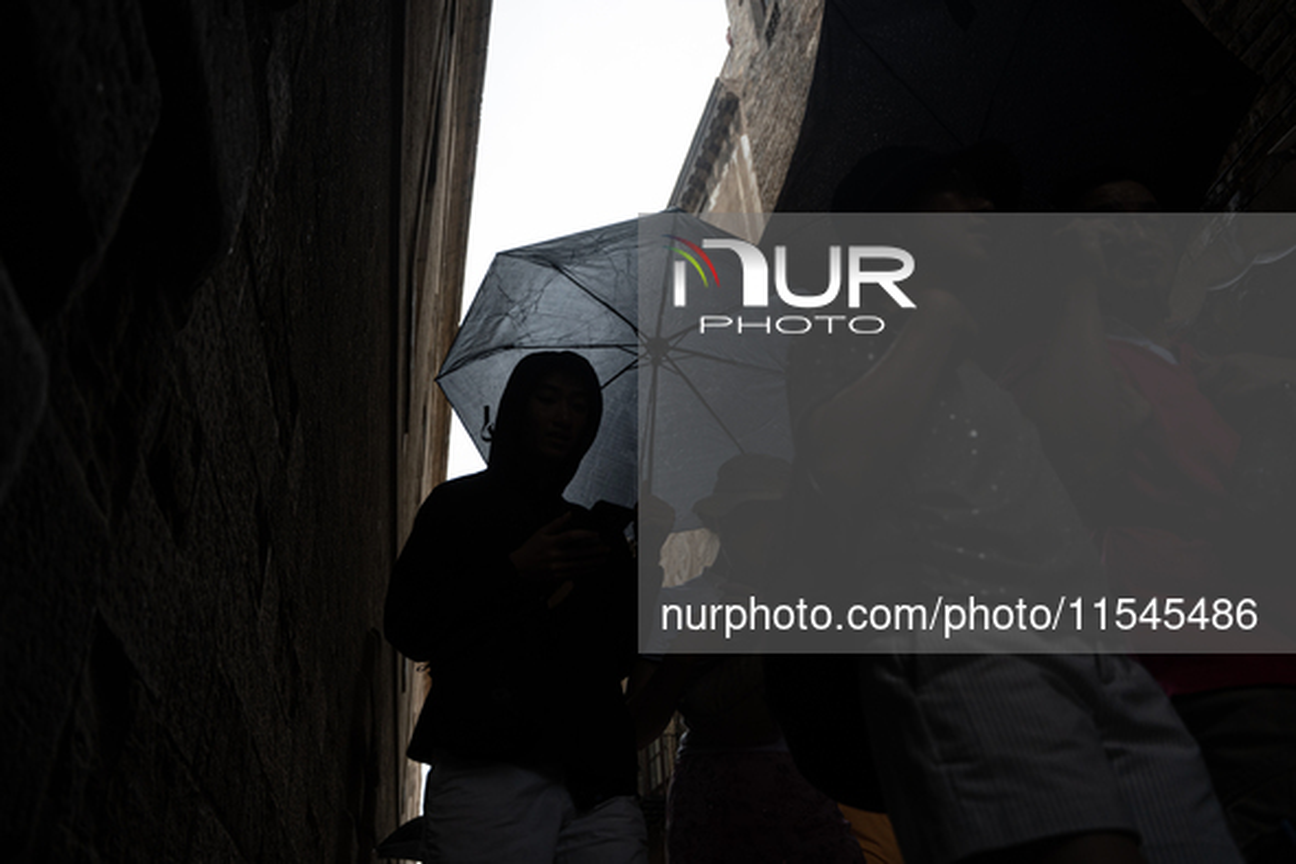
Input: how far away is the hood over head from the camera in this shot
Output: 2.32 meters
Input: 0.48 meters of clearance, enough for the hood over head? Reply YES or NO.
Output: YES
